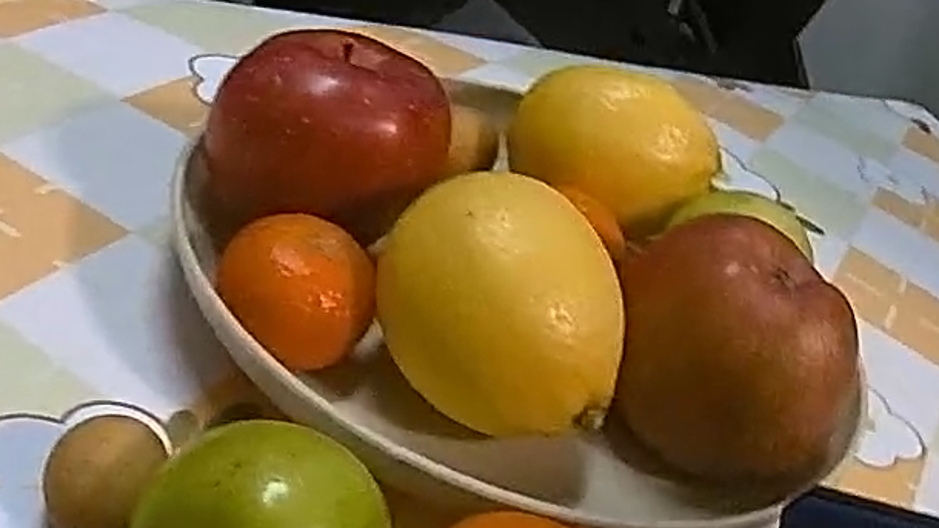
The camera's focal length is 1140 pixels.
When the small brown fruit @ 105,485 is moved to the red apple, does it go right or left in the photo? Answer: right
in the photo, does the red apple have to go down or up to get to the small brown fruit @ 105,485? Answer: down
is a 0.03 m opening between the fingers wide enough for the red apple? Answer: no
